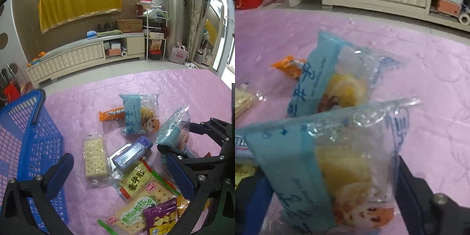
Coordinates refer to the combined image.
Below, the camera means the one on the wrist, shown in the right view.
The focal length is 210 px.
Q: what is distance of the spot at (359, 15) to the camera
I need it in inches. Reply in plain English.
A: The z-distance from the camera to the spot at (359, 15) is 51.0 in.
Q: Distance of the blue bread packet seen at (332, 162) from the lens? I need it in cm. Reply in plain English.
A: The estimated depth of the blue bread packet seen at (332, 162) from the camera is 9.9 cm.
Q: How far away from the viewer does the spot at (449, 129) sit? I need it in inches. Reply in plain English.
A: The distance between the lens and the spot at (449, 129) is 7.9 in.
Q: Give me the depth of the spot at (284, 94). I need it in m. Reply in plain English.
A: The spot at (284, 94) appears at a camera distance of 0.229 m.
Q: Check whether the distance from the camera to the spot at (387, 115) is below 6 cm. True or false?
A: false
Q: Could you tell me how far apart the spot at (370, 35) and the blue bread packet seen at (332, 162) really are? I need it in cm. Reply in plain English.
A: Straight-line distance, the spot at (370, 35) to the blue bread packet seen at (332, 162): 26.9 cm.
